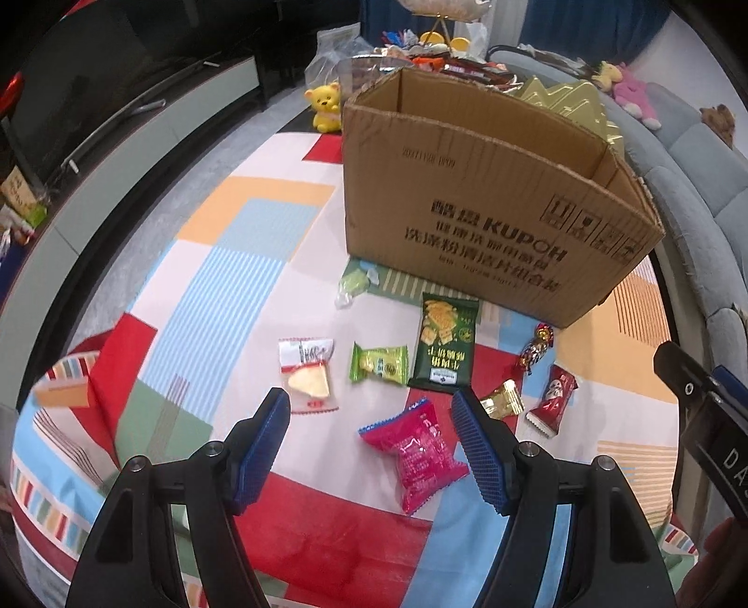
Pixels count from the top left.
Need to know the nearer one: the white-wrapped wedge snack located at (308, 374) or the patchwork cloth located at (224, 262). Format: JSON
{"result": "white-wrapped wedge snack"}

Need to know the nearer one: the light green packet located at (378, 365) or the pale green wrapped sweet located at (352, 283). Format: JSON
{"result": "light green packet"}

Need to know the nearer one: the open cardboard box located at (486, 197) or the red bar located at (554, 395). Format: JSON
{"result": "open cardboard box"}

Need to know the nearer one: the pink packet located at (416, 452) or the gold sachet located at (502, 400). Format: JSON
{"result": "pink packet"}

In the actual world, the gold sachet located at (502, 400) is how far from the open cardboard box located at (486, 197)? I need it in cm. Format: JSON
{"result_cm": 15.4}

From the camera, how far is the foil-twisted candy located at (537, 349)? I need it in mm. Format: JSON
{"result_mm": 215}

